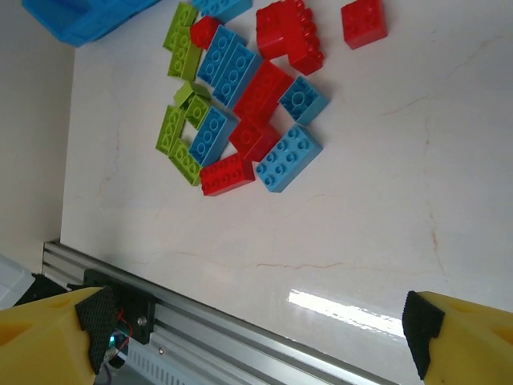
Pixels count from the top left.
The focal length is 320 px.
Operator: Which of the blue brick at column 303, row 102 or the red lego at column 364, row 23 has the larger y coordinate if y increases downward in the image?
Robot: the blue brick
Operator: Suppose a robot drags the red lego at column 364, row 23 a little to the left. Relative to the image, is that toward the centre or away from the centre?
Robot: toward the centre
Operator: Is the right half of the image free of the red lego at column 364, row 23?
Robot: no
